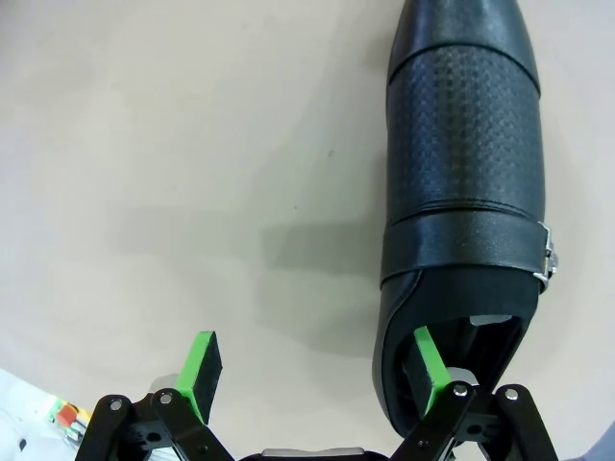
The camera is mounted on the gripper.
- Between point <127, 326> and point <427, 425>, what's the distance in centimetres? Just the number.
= 27.9
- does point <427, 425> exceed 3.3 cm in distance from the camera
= Yes.
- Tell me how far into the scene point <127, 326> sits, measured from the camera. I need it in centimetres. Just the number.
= 27.7
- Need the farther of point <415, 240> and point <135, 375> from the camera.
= point <135, 375>
